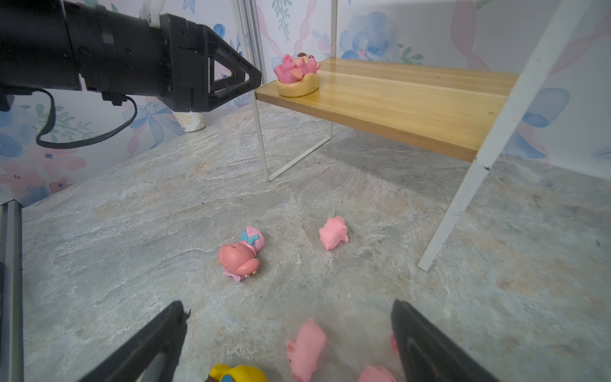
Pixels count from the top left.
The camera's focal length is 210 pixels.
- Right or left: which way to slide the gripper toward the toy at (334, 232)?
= right
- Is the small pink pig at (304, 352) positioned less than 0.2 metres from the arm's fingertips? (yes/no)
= Yes
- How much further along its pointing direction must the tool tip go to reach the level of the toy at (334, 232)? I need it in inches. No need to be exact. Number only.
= 7
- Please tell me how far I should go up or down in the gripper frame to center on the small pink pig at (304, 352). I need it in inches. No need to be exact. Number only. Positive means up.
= -5
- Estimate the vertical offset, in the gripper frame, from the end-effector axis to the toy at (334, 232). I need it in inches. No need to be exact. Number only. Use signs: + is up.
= -3
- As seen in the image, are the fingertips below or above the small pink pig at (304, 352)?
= Above
